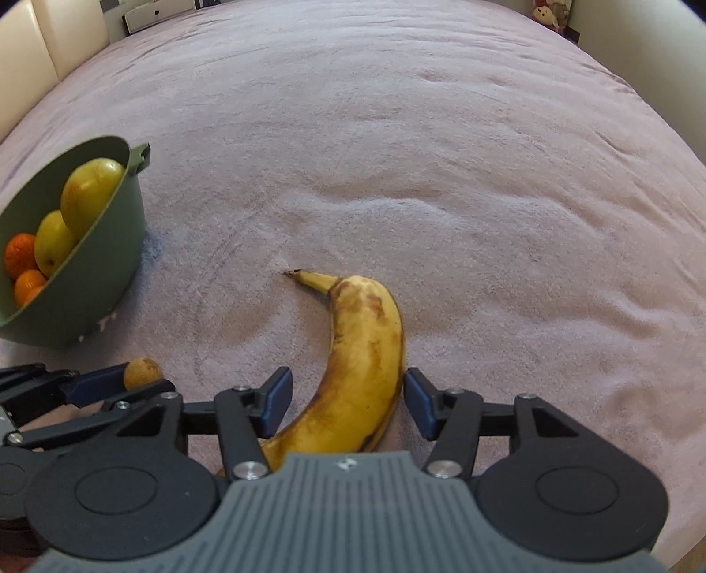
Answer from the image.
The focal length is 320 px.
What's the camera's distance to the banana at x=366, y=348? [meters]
I'd estimate 0.135 meters.

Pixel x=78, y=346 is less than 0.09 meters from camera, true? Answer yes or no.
no

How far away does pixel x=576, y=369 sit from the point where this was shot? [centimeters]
I'd say 17.3 centimeters.

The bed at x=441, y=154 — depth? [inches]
The camera is 10.7 inches from the bed at x=441, y=154.

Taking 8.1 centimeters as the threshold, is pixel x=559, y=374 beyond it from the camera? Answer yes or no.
yes

